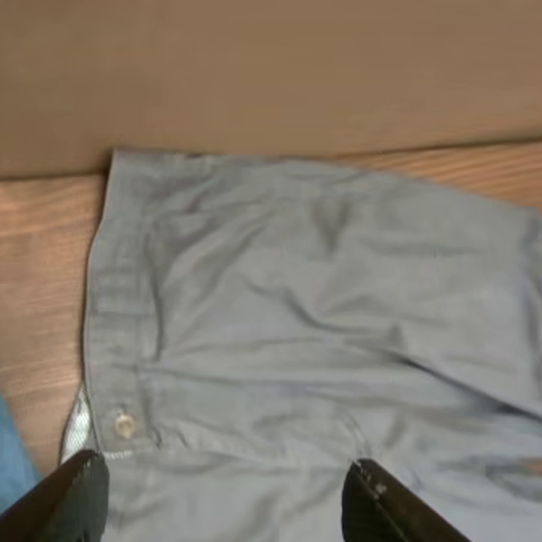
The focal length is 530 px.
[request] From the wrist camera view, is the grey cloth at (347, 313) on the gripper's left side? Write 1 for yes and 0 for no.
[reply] 0
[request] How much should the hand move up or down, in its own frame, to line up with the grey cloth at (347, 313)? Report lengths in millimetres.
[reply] Go 143mm down.
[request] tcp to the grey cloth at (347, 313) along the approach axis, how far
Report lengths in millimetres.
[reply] Around 325mm to go.
